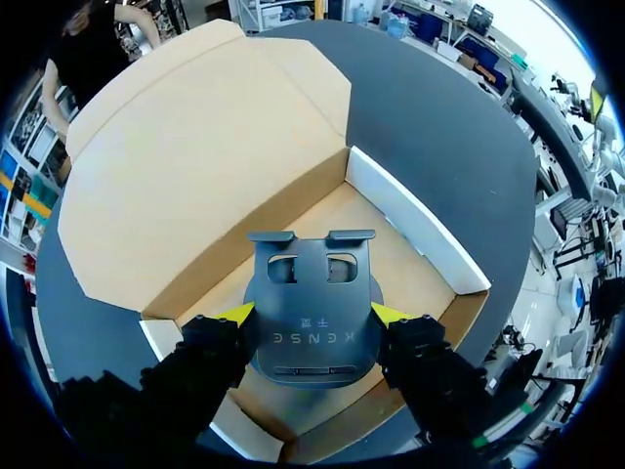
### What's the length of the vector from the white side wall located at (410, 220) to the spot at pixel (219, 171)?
~12.3 centimeters

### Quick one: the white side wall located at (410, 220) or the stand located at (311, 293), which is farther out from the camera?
the white side wall

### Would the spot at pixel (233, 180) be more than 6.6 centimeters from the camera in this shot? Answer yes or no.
yes

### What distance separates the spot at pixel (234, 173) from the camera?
~10.8 centimeters

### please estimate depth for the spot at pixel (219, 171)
~10.4 centimeters

